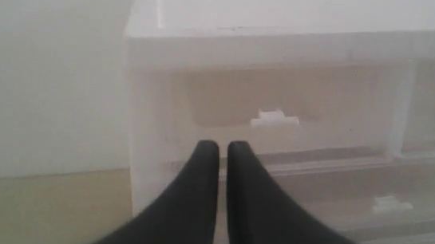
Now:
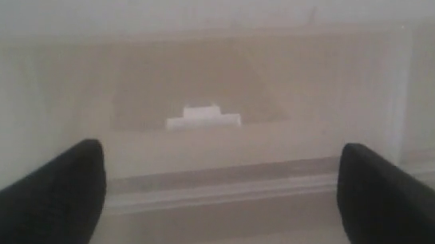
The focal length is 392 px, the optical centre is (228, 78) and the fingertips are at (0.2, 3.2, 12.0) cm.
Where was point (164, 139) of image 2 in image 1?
[249, 133]
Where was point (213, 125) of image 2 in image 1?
[281, 124]
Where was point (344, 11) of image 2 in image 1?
[370, 51]
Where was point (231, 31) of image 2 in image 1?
[297, 63]
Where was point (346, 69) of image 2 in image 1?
[366, 87]
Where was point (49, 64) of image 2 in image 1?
[175, 81]
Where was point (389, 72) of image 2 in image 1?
[395, 89]
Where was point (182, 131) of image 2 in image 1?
[261, 127]
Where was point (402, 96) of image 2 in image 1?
[404, 106]
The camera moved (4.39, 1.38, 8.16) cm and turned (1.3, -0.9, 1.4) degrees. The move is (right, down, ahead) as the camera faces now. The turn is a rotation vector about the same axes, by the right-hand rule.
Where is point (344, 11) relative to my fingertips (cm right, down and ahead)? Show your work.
Match in image 1: (370, 51)
Lens distortion: small
Without the rotation = (370, 51) rotated by (-1.3, 0.9, -1.4) degrees = (376, 56)
Shift in y = 56 - 11 = 45 px
Pixels from centre = 56 - 78 = -22 px
Depth = (focal length × move down - pixels from centre × move ahead) / shift = (392 × 1.38 - (-22) × 8.16) / 45 = (540.96 - (-179.52)) / 45 = 720.48 / 45 = 16.0 cm
Right of the camera = (x - centre x) × depth / focal length = (344 - 228) × 16.0 / 392 = 4.7 cm
Down from the camera = (y - centre y) × depth / focal length = (11 - 78) × 16.0 / 392 = -2.7 cm
From the fingertips = (right, down, depth) - fingertips = (4.7, -2.7, 16.0) - (0.2, 3.2, 12.0) = (4.5, -5.9, 4.0) cm
Between the fingers? no
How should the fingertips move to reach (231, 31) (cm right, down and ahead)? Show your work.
Match in image 1: (297, 63)
Lens distortion: small
Without the rotation = (297, 63) rotated by (-1.3, 0.9, -1.4) degrees = (303, 70)
Shift in x = 303 - 231 = 72 px
Pixels from centre = 303 - 228 = 75 px
Depth = (focal length × move right - pixels from centre × move ahead) / shift = (392 × 4.39 - 75 × 8.16) / 72 = (1720.88 - 612) / 72 = 1108.88 / 72 = 15.4 cm
Right of the camera = (x - centre x) × depth / focal length = (231 - 228) × 15.4 / 392 = 0.1 cm
Down from the camera = (y - centre y) × depth / focal length = (31 - 78) × 15.4 / 392 = -1.8 cm
From the fingertips = (right, down, depth) - fingertips = (0.1, -1.8, 15.4) - (0.2, 3.2, 12.0) = (-0.1, -5.0, 3.4) cm
Between the fingers? no
